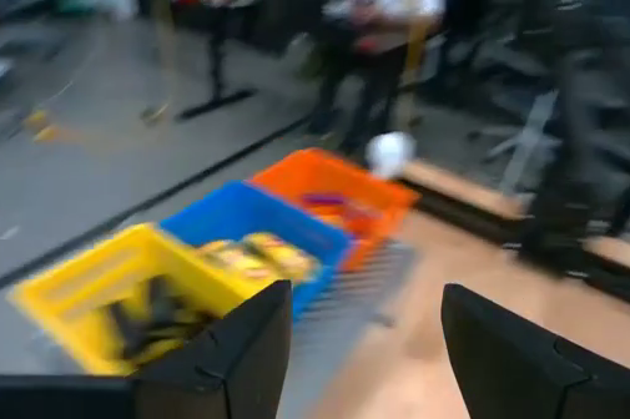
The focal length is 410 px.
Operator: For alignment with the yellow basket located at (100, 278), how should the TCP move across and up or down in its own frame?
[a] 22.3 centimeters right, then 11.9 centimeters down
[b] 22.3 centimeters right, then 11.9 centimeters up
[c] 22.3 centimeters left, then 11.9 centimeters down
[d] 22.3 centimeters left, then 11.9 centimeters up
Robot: [c]
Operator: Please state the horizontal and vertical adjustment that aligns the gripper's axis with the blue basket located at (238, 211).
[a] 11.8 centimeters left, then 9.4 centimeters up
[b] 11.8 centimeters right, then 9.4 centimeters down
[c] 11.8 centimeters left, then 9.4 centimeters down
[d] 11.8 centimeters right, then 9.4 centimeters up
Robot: [c]
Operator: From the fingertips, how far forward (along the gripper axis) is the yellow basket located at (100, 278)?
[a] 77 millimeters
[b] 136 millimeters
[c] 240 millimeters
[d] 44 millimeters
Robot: [c]
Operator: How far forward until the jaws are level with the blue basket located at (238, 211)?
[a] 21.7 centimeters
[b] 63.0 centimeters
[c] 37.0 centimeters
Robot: [c]
